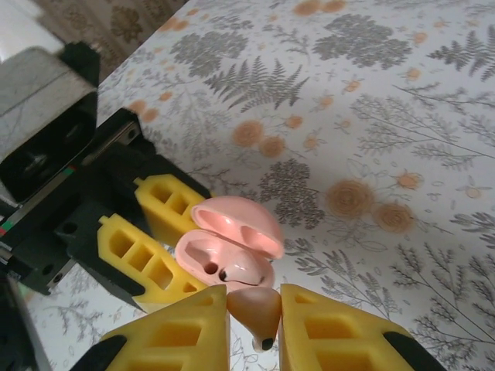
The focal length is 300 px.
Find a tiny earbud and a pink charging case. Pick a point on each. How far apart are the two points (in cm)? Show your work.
Tiny earbud: at (243, 270), depth ~ 13.1 cm
Pink charging case: at (236, 241), depth ~ 14.5 cm
Offset across the image ~ 1.0 cm
Depth offset = 14.5 - 13.1 = 1.4 cm
Total distance = sqrt(offset across the image**2 + depth offset**2) = sqrt(1.0**2 + 1.4**2) = 1.7 cm
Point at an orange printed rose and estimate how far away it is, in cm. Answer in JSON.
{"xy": [248, 133], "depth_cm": 36.5}
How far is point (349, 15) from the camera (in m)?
0.409
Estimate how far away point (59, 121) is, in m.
0.095
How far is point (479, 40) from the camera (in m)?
0.316
